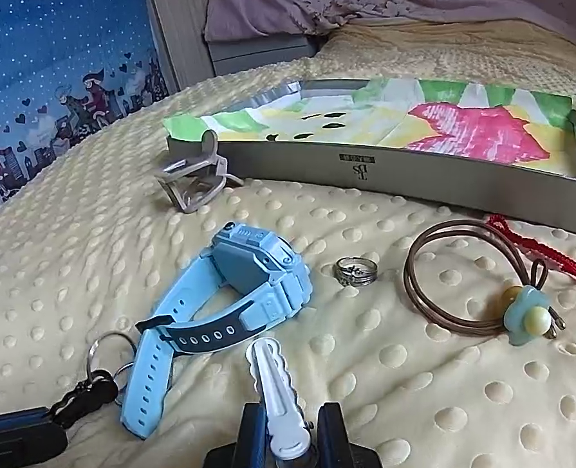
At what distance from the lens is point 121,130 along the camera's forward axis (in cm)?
50.3

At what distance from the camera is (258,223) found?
23.8 cm

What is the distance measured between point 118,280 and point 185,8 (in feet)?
4.926

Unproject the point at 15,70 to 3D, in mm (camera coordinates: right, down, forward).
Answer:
(-660, -450, 757)

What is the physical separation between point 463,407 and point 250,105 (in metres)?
0.403

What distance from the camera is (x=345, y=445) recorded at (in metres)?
0.088

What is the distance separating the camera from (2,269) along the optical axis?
10.05 inches

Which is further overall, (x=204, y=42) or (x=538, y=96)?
(x=204, y=42)

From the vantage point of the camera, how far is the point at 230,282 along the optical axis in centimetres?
19.4

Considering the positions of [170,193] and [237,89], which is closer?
[170,193]

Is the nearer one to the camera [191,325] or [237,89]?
[191,325]

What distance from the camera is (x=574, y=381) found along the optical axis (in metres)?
0.110

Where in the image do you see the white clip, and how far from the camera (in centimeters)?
(276, 402), 11.8 centimeters

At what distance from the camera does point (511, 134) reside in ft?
1.124

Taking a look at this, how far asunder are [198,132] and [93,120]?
0.795m

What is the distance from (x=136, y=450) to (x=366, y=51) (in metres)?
0.990

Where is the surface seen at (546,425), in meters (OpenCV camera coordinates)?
(0.086, 0.058, 0.099)

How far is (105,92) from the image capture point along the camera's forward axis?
3.309 feet

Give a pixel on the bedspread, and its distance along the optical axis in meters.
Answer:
(571, 427), 0.096 meters
